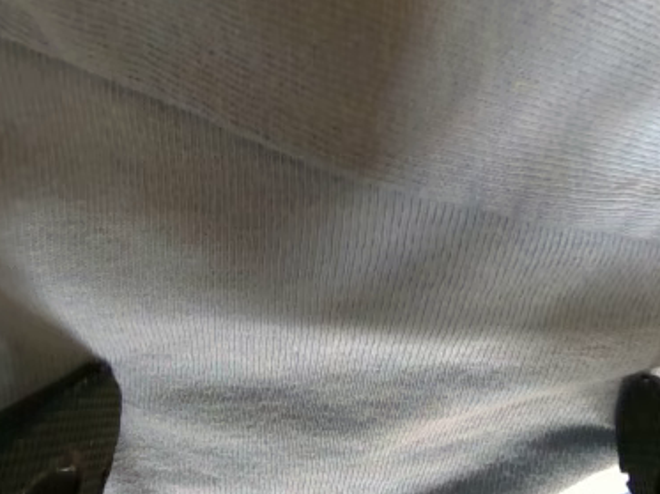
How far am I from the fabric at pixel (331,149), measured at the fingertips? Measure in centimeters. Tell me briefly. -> The fabric at pixel (331,149) is located 4.4 cm from the end effector's fingertips.
